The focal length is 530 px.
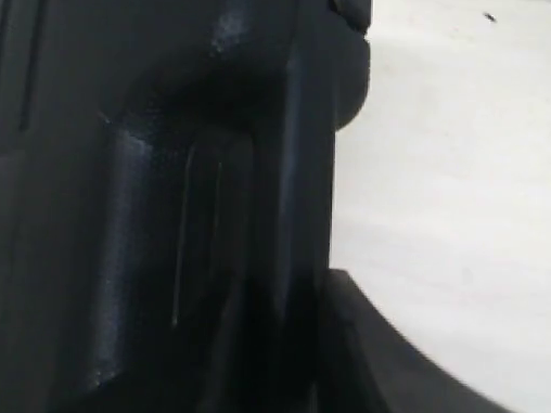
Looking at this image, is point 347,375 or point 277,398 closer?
point 347,375

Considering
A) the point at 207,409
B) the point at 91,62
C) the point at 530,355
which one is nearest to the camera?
the point at 207,409

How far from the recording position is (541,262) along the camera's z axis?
0.296 meters

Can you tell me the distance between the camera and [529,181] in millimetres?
301

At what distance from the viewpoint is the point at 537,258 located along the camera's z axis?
0.296 metres

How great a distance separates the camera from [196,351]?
80 mm

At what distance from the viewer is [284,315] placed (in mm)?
101

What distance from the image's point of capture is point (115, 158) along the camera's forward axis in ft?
0.381

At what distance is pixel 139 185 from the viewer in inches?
4.55

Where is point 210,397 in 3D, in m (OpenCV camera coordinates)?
(-0.008, 0.024, 0.068)

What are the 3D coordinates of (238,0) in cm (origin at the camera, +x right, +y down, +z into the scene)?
(-0.7, -4.0, 10.3)

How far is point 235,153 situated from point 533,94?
248mm

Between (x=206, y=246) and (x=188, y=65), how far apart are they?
40 mm

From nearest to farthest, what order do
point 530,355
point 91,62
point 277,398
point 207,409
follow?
point 207,409
point 277,398
point 91,62
point 530,355

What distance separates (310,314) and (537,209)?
24.8 cm

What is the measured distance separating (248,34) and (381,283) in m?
0.215

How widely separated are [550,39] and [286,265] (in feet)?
0.925

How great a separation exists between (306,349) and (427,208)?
0.735 ft

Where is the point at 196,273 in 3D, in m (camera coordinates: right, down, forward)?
(-0.017, 0.015, 0.118)

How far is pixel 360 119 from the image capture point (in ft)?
1.002

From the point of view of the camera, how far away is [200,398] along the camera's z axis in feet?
0.219

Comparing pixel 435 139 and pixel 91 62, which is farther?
pixel 435 139

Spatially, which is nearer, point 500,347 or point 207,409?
point 207,409
